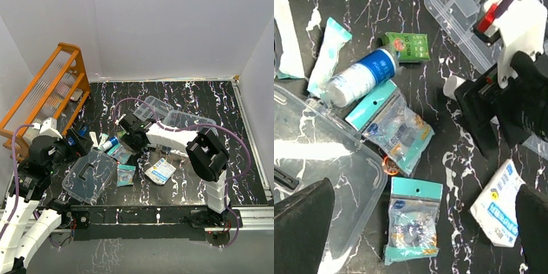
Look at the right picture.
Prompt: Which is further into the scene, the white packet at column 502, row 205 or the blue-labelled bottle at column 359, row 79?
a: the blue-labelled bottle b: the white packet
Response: b

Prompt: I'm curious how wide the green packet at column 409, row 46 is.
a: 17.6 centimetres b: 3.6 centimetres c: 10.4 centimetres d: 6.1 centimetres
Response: b

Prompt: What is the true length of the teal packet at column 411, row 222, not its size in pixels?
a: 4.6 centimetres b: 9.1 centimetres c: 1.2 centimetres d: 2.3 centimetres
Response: b

